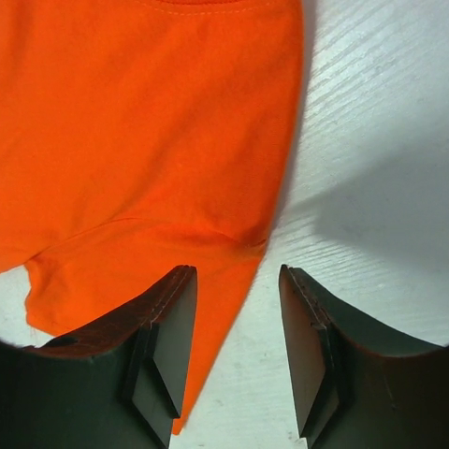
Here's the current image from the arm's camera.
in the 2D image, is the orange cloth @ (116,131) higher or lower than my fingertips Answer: higher
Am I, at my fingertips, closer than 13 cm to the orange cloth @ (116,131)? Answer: yep
